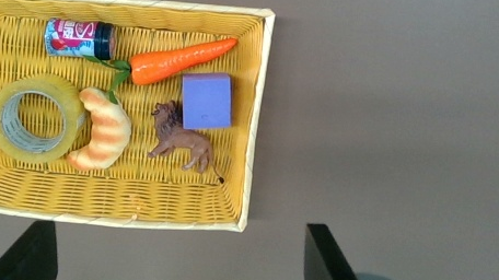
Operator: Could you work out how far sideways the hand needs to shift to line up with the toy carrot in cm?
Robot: Left by 6.8cm
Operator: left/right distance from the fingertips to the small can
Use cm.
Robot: Left by 16.2cm
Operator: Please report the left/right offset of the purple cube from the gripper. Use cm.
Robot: Right by 0.6cm
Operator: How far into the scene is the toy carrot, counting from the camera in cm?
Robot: ~54.1cm
